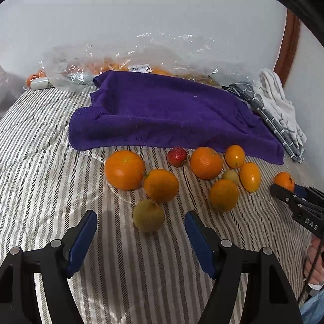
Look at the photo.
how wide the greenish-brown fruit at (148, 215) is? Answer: around 1.0 inches
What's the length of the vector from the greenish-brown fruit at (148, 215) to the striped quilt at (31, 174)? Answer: around 5.5 inches
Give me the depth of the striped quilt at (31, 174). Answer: around 5.7 inches
